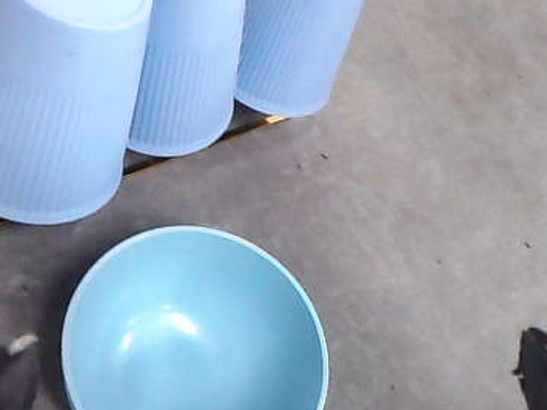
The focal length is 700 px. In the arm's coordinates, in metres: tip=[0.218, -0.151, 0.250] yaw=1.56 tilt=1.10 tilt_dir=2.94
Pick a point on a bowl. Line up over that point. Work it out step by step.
Bowl: pixel (194, 358)
Where the gripper would land: below the image
Offset right in the image ≈ 0.030 m
Offset up in the image ≈ 0.104 m
Image right, in the arm's axes = (cos(yaw), sin(yaw)) = (cos(1.56), sin(1.56)) = (0.011, 1.000)
Image up, in the arm's axes = (-sin(yaw), cos(yaw)) = (-1.000, 0.011)
Move = offset right × image right + offset up × image up = 0.030 × (0.011, 1.000) + 0.104 × (-1.000, 0.011) = (-0.104, 0.031) m
Target = tip + move = (0.218, -0.151) + (-0.104, 0.031) = (0.114, -0.120) m
Length of the move = √((-0.104)² + 0.031²) = 0.109 m
Lined up before the move (within 0.02 m)? 0.109 ≥ 0.02, so no
